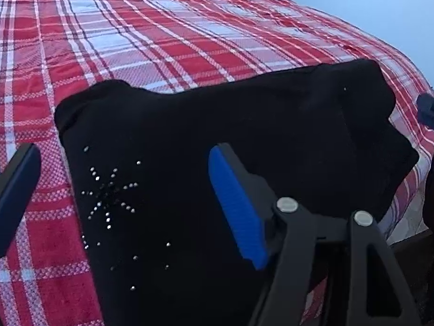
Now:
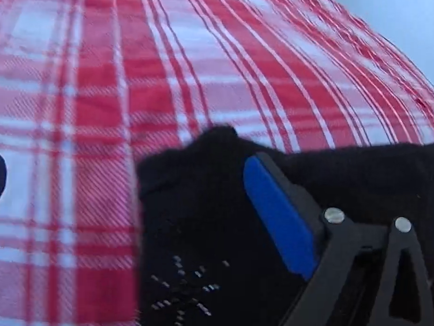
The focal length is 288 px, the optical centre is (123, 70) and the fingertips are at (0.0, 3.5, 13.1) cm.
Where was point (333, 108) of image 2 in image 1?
[242, 66]
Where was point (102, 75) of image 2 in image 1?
[33, 83]
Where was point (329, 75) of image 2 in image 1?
[240, 44]
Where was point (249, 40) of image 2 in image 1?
[159, 34]
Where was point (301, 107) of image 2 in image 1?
[207, 71]
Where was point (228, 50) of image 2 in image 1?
[138, 45]
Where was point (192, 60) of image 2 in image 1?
[105, 58]
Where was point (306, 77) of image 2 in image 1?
[213, 49]
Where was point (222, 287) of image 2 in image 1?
[140, 185]
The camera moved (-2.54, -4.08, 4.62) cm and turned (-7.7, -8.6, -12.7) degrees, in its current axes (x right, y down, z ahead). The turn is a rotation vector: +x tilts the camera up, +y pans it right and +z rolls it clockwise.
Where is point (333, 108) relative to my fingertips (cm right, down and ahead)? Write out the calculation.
Match in image 1: (242, 66)
Lens distortion: too large to triangulate
Depth ≈ 20.2 cm
Right of the camera ≈ 18.5 cm
Down from the camera ≈ 3.4 cm
Offset = (right, down, depth) - fingertips = (18.5, 3.4, 20.2) - (0.0, 3.5, 13.1) = (18.5, -0.1, 7.1) cm
If I closed now, would that point be between the fingertips? no
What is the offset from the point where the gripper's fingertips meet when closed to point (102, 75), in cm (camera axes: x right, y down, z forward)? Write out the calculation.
Match in image 1: (33, 83)
Lens distortion: small
With the camera's turn undone = (33, 83) rotated by (7.7, 8.6, 12.7) degrees = (82, 30)
Shift in y = 30 - 75 = -45 px
Pixels from centre = 30 - 70 = -40 px
Depth = (focal length * move down - pixels from centre * move ahead) / shift = (288 * (-4.08) - (-40) * 4.62) / (-45) = (-1175.04 - (-184.8)) / (-45) = -990.24 / (-45) = 22.0 cm
Right of the camera = (x - centre x) * depth / focal length = (102 - 123) * 22.0 / 288 = -1.6 cm
Down from the camera = (y - centre y) * depth / focal length = (75 - 70) * 22.0 / 288 = 0.4 cm
Offset = (right, down, depth) - fingertips = (-1.6, 0.4, 22.0) - (0.0, 3.5, 13.1) = (-1.6, -3.1, 8.9) cm
If I closed now, would that point be between the fingertips? no
